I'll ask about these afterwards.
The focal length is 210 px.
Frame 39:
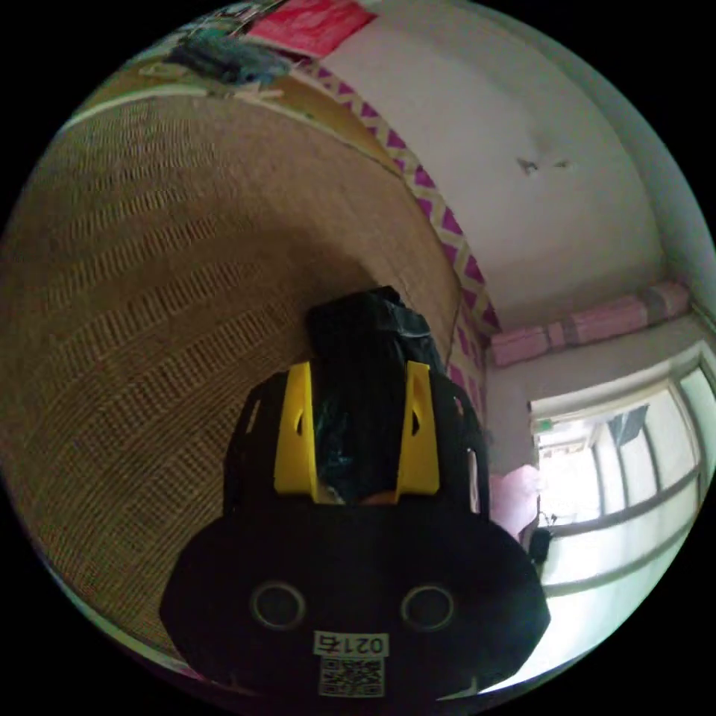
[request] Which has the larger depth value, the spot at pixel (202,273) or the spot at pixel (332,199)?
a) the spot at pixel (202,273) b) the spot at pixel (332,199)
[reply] b
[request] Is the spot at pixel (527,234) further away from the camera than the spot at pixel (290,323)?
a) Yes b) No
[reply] a
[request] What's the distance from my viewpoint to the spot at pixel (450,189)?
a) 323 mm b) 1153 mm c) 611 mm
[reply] b
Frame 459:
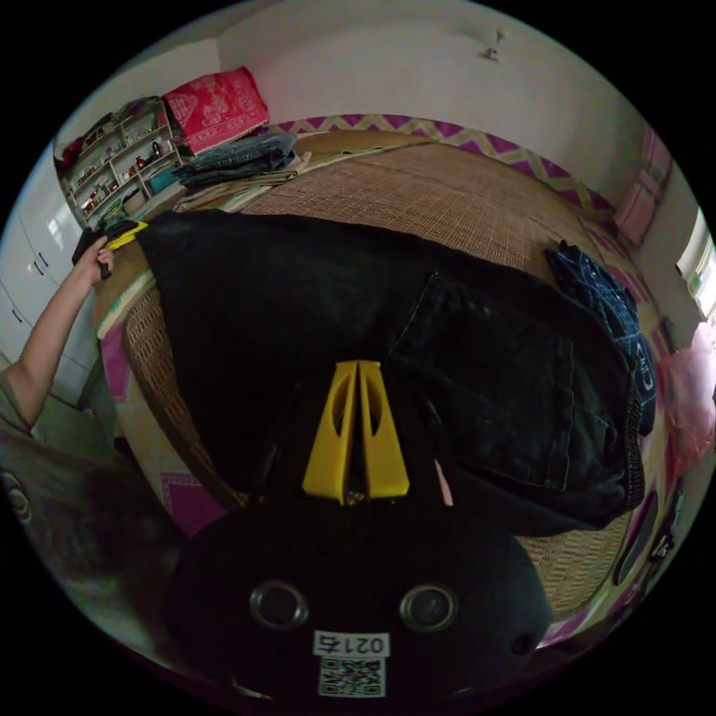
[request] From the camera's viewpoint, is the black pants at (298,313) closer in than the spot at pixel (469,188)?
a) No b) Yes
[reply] b
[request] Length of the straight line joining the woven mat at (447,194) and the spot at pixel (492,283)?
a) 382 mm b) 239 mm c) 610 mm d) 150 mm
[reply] a
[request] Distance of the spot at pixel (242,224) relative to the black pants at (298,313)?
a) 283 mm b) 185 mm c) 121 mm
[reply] a
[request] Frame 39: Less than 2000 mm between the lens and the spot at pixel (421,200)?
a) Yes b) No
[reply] a
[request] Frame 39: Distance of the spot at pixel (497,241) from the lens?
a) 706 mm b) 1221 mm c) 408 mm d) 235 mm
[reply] b
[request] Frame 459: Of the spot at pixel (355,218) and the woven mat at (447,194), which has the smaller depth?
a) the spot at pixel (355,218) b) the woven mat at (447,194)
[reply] a
